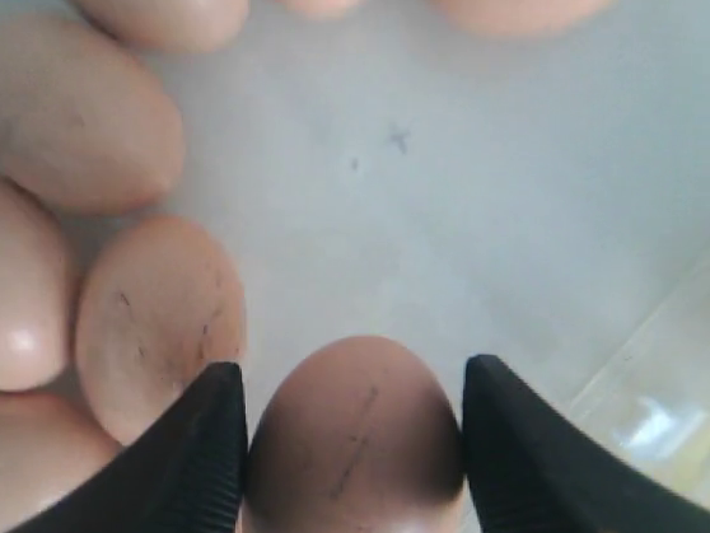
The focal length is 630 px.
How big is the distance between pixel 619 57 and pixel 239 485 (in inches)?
6.40

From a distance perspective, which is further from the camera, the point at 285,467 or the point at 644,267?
the point at 644,267

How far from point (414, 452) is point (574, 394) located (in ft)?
0.368

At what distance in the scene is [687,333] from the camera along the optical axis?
200mm

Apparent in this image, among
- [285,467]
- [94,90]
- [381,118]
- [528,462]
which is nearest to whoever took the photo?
[528,462]

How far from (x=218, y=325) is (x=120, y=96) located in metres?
0.059

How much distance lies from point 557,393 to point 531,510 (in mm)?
125

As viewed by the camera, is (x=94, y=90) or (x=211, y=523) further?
(x=94, y=90)

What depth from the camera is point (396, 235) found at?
195 mm

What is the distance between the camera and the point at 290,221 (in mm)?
193

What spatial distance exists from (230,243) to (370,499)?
4.22 inches

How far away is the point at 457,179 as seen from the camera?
0.194 metres

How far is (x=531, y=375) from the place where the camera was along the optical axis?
20.2 centimetres

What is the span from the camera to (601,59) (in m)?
0.190

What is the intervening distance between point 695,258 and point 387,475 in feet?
0.471

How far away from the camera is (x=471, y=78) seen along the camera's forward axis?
0.189 metres

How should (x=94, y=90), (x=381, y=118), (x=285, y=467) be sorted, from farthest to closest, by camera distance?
(x=381, y=118) → (x=94, y=90) → (x=285, y=467)

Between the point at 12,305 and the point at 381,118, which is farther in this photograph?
the point at 381,118

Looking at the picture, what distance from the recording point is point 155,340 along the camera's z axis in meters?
0.148

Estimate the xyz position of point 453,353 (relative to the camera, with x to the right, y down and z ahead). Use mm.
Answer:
(31, 27, 200)

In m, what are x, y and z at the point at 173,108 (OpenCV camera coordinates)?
(-0.046, -0.040, 0.157)

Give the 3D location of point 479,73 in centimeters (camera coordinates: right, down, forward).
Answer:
(3.8, -5.9, 18.9)

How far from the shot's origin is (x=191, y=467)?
0.086m
